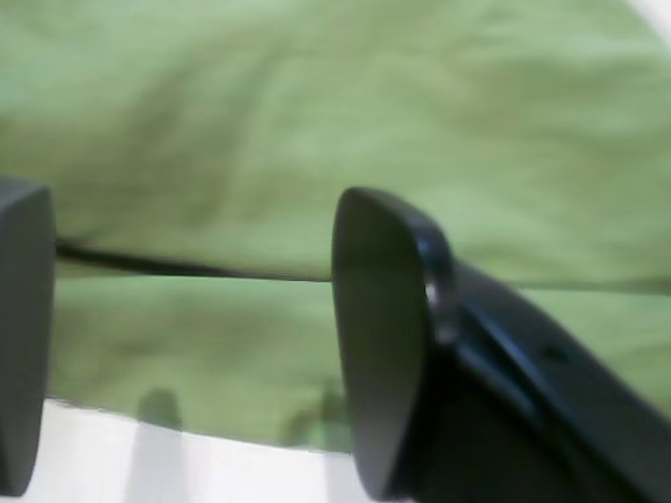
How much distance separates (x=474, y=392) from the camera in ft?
0.28

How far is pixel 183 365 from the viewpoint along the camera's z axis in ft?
0.73

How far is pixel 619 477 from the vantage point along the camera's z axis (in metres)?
0.07

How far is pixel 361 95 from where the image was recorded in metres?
0.23

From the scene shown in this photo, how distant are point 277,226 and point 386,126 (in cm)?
4.5

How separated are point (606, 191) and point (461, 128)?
0.05 metres

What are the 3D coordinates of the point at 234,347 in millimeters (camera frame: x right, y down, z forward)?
(-32, 30, 221)

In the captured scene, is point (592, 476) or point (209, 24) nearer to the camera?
point (592, 476)

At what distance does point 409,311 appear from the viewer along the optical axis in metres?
0.09

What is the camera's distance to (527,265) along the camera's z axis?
0.747 ft

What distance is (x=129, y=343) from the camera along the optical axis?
217mm

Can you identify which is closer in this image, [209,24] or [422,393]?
[422,393]

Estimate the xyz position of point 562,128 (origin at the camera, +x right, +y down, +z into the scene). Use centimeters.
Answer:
(6.5, -3.6, 23.7)

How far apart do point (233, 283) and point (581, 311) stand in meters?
0.10

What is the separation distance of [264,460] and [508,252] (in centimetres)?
9.6

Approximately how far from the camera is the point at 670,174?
9.39 inches

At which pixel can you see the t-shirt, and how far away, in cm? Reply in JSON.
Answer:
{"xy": [131, 58], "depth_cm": 21.9}
